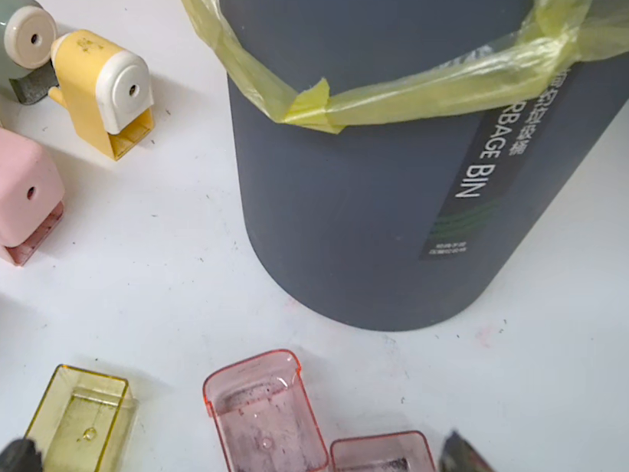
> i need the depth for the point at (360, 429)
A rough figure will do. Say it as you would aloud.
Three hundred fourteen millimetres
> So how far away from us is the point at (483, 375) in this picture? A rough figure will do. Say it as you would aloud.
Three hundred forty millimetres
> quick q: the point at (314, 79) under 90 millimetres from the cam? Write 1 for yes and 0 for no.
0
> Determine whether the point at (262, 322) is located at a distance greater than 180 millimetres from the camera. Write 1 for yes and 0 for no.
1
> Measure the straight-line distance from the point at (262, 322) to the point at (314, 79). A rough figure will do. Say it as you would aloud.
One hundred ninety millimetres
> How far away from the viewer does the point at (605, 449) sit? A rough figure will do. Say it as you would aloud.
Three hundred twenty-four millimetres
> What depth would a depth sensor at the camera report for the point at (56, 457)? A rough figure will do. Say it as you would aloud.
Two hundred eighty-two millimetres
